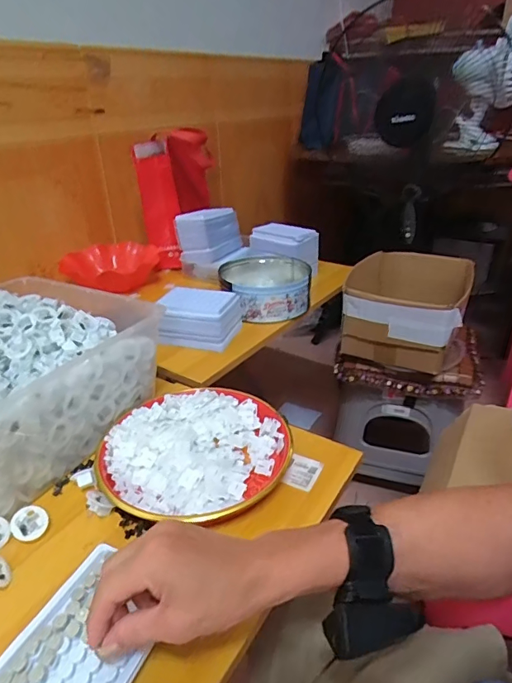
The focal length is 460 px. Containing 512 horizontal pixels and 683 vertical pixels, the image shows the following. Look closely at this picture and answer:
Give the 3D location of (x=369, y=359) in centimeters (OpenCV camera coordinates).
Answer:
(22.8, 3.6, 92.4)

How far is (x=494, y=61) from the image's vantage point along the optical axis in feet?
3.189

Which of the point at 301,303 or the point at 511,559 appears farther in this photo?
the point at 301,303

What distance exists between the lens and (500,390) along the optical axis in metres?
1.368

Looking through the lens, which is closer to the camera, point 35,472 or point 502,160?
point 35,472

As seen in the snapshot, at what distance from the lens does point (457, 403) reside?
896 millimetres

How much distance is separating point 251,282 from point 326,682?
0.713m

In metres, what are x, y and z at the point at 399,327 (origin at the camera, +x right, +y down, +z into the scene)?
(0.265, -0.027, 0.852)

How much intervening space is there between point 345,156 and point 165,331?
0.663 m

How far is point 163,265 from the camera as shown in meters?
1.063

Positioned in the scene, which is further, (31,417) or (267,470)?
(267,470)

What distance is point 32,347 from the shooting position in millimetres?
564

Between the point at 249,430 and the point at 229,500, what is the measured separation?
112 millimetres

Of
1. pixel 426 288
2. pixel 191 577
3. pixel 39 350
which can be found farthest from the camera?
pixel 426 288

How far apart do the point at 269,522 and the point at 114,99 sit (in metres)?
0.928

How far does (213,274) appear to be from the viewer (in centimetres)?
100.2

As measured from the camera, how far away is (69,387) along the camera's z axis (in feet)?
1.620

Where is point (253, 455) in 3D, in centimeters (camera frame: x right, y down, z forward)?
(-0.2, 13.2, 53.5)

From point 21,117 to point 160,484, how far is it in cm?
66.5

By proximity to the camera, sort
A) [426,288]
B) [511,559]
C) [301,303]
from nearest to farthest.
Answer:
[511,559]
[301,303]
[426,288]

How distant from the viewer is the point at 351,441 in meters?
1.045

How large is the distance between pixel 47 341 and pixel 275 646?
0.427 metres

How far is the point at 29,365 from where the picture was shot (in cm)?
55.2
